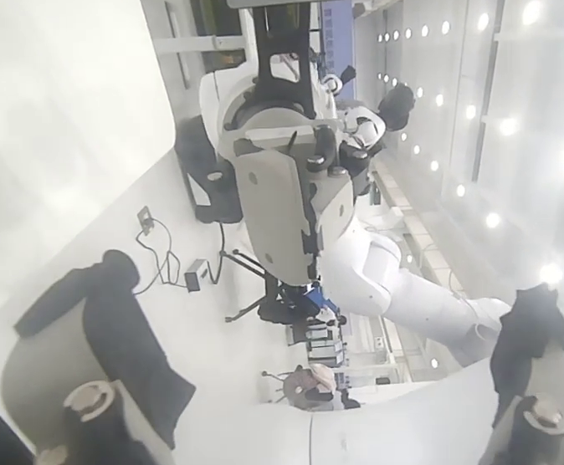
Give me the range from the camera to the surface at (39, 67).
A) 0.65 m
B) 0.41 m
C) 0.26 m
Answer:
B
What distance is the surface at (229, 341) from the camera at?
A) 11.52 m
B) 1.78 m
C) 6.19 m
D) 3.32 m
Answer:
D
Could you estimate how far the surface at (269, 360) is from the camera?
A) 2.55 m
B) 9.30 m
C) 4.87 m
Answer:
C
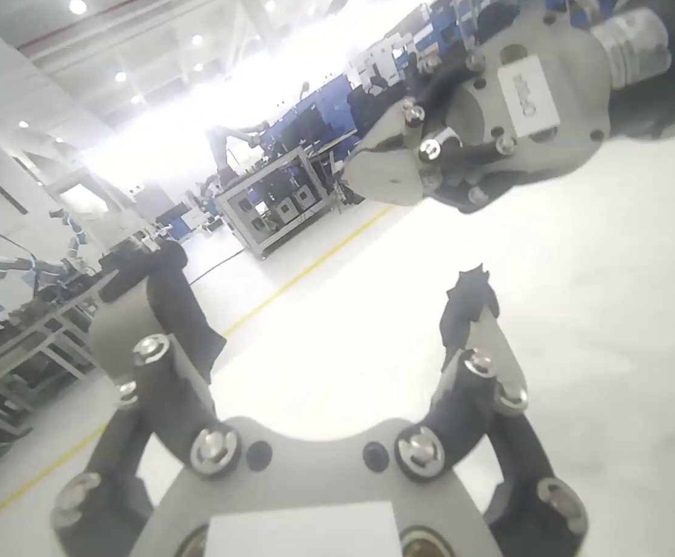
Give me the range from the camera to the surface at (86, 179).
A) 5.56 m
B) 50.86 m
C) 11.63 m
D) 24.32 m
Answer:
A
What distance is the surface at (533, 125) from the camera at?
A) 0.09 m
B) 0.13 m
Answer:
B
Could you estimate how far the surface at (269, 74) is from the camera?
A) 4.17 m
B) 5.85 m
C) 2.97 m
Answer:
B
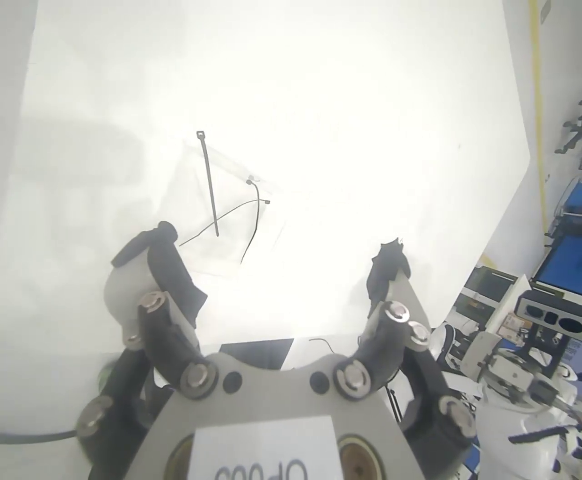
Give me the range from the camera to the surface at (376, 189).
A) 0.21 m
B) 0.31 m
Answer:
B
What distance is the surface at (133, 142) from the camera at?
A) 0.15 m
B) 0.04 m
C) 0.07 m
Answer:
A
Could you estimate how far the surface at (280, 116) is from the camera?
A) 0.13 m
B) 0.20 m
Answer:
B
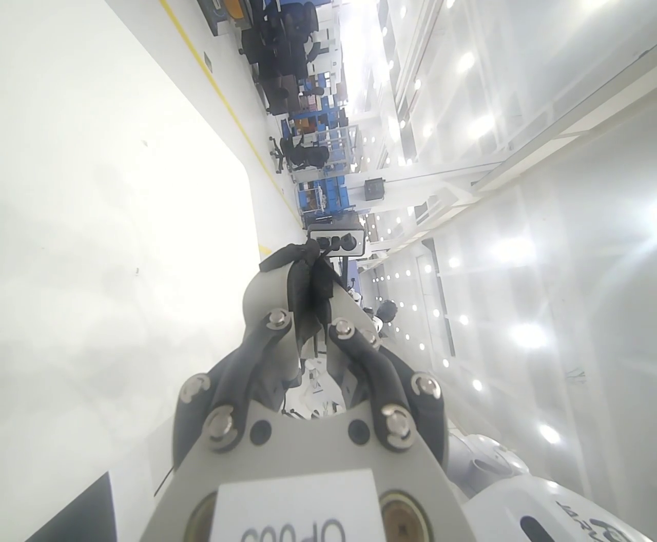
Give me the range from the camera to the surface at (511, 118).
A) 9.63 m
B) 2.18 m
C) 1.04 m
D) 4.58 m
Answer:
D
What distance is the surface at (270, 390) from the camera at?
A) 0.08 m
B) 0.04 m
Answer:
A
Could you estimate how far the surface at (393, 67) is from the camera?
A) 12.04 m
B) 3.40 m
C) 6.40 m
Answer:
C
